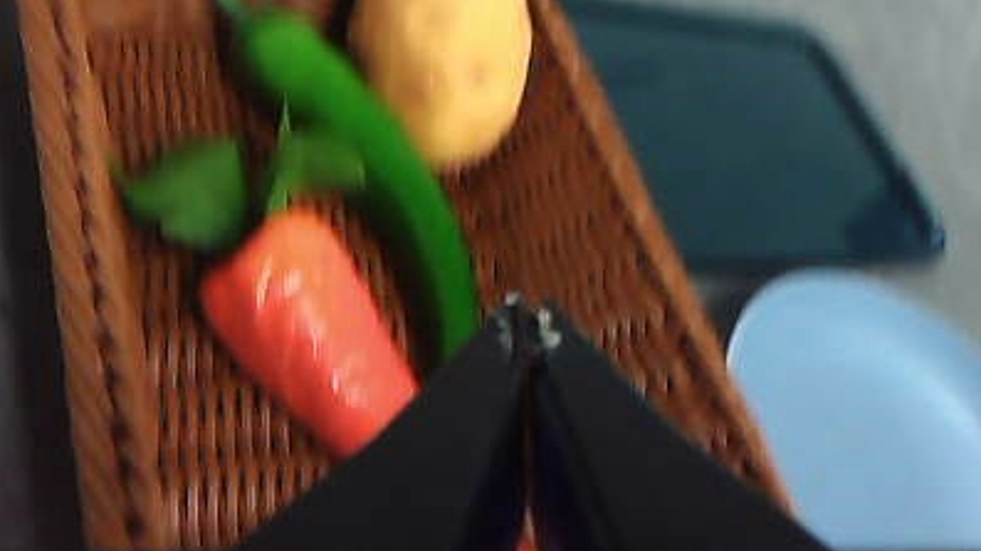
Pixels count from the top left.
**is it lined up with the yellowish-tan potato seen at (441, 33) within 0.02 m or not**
no

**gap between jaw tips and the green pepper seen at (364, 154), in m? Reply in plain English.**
The distance separating the green pepper seen at (364, 154) from the fingertips is 0.248 m.

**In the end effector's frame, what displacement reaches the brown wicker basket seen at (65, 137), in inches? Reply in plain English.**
In gripper coordinates, the offset from the fingertips to the brown wicker basket seen at (65, 137) is 4.6 in left, 1.3 in down and 6.2 in forward.

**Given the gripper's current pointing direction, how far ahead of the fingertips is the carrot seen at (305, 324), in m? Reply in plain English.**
For the fingertips to be even with the carrot seen at (305, 324), the arm must advance 0.160 m.

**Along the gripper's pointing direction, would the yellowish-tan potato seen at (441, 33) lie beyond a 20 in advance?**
no

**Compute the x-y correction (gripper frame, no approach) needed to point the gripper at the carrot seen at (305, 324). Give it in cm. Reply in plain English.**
The sideways and vertical offset from the gripper's axis to the carrot seen at (305, 324) is 6.1 cm left and 9.0 cm down.

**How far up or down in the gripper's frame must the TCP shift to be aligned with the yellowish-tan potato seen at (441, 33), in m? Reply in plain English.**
The TCP, moving up or down in gripper coordinates to center on the yellowish-tan potato seen at (441, 33), needs to go 0.035 m down.

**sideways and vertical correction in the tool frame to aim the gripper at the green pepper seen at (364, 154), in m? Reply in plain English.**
The alignment correction needed for the green pepper seen at (364, 154) in the gripper's own frame is 0.054 m left and 0.069 m down.

